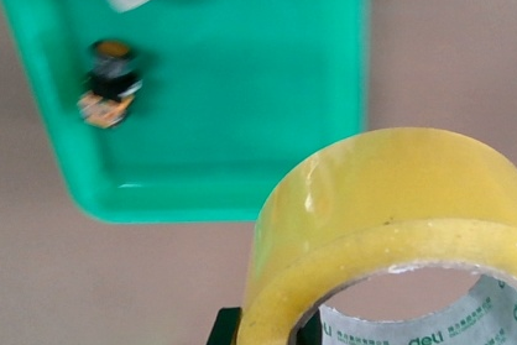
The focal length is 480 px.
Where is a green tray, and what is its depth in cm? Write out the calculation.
Pixel: (252, 55)
Edges: (15, 37), (366, 37)
Apparent size = 366 − 15 = 351 px
Real size ≈ 26.5 cm
Distance from the camera = focal length × real size / apparent size = 480 × 26.5 / 351 = 36.2 cm
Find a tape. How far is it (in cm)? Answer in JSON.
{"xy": [396, 200], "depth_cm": 12.4}
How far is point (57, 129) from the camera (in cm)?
39.7
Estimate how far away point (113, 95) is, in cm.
38.3
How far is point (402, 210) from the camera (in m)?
0.12
